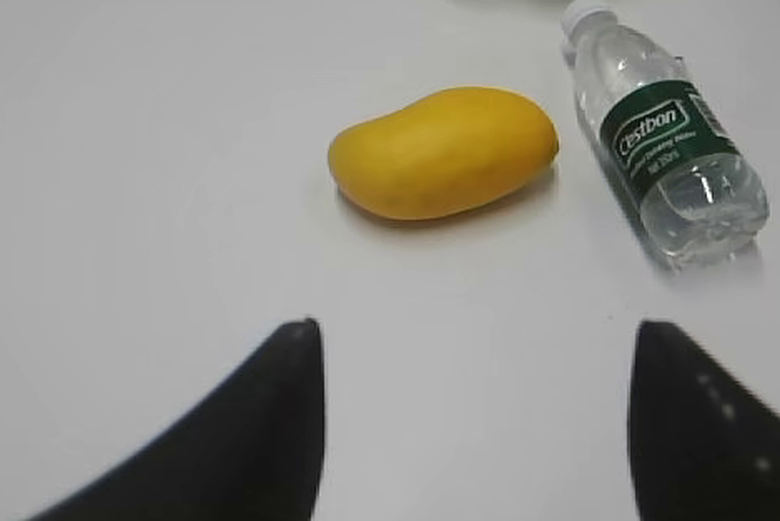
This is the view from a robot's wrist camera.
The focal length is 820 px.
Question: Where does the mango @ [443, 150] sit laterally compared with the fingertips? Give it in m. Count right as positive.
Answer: -0.011

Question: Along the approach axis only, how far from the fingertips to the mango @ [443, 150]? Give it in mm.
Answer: 277

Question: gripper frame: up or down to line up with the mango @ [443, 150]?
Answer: down

